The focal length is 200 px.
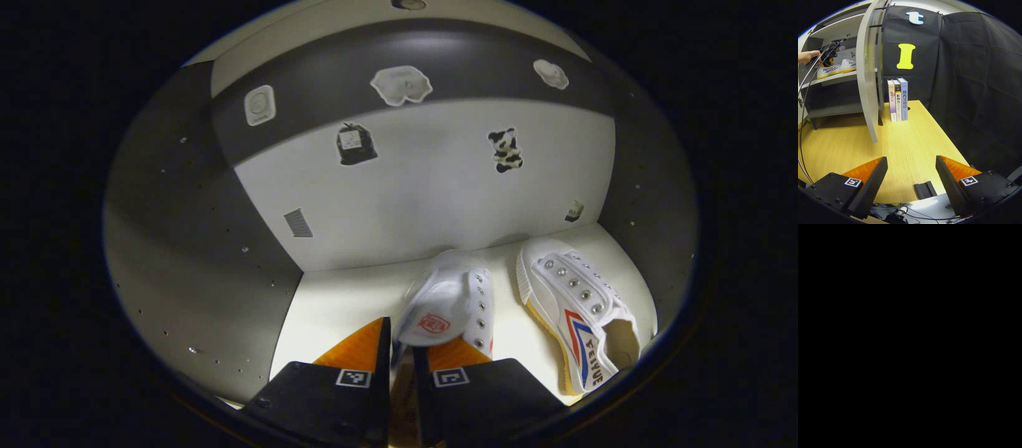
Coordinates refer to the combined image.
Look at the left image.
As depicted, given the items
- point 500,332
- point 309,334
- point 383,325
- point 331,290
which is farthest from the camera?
point 331,290

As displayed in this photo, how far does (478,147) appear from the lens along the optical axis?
154 mm

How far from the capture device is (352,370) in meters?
0.065

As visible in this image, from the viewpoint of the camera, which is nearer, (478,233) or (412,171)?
(412,171)

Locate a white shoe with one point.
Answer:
(452, 305)

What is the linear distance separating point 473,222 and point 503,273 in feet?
0.260

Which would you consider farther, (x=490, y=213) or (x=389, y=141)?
(x=490, y=213)

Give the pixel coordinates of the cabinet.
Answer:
(200, 262)

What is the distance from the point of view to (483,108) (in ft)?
0.421

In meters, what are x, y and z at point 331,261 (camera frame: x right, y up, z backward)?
(-0.094, -0.056, -0.263)

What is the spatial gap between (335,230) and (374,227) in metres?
0.047

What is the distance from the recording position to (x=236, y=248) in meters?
0.159

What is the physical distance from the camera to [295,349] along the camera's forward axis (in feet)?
0.550

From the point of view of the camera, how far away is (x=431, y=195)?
19.1 cm

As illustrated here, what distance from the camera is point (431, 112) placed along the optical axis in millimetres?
135

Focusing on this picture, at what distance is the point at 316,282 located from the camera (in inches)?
10.24

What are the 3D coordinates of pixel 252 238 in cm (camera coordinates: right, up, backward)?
(-17.3, -1.6, -18.9)

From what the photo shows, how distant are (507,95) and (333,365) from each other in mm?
241

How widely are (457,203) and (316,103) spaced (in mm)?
172
